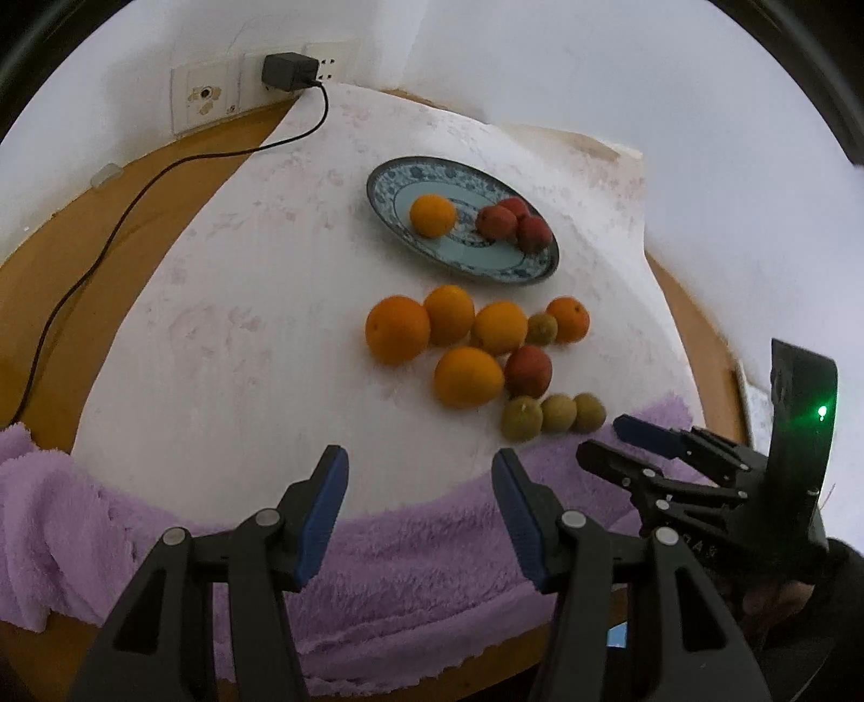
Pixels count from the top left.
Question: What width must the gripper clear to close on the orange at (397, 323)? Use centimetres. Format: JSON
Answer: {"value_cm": 3.4}

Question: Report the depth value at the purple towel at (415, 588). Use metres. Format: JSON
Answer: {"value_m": 0.117}

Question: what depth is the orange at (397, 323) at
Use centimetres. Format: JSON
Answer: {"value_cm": 16.3}

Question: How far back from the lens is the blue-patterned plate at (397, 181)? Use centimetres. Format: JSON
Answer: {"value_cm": 26.3}

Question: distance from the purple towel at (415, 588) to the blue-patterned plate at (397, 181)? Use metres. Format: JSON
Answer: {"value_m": 0.300}

